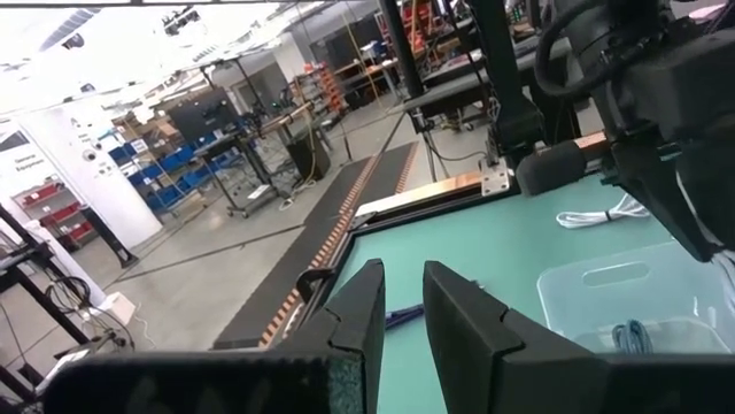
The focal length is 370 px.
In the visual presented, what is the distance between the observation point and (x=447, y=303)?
0.081m

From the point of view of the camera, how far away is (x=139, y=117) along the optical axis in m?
5.570

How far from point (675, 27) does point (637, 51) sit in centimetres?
1.8

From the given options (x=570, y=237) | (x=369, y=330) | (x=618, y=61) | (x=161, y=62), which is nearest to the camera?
(x=369, y=330)

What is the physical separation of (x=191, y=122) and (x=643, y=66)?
5.242m

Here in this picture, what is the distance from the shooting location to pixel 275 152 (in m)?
5.815

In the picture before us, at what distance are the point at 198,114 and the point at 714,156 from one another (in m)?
5.260

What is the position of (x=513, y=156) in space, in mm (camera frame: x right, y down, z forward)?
(257, -94, 664)

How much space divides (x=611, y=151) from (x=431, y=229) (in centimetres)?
50.5

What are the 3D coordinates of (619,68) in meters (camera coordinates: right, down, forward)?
(0.142, -0.080, 0.210)

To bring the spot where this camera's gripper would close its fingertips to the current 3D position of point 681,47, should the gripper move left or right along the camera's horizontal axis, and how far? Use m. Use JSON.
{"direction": "right", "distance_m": 0.144}

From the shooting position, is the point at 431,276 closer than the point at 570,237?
Yes

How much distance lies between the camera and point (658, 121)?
0.191m

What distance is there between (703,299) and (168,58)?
20.875 feet

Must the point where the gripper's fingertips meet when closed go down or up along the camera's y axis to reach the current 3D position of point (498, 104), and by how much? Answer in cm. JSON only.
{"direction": "up", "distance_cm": 18.8}

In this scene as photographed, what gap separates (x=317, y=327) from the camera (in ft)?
0.216

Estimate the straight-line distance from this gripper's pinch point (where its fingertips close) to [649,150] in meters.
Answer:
0.202

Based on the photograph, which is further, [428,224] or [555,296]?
[428,224]

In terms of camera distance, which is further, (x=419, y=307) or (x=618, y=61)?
(x=419, y=307)

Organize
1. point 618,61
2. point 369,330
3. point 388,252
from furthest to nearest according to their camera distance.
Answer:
1. point 388,252
2. point 618,61
3. point 369,330

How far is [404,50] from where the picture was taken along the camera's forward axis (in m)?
1.090

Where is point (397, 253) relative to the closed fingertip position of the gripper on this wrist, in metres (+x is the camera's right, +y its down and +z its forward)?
(0.042, 0.065, 0.603)

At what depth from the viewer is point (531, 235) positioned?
575 millimetres

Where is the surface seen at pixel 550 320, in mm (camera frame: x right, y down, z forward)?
(195, 119, 399)

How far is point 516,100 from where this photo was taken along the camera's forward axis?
23.31 inches

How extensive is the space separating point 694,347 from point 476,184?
0.488 meters

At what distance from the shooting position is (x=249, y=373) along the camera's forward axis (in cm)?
3.4
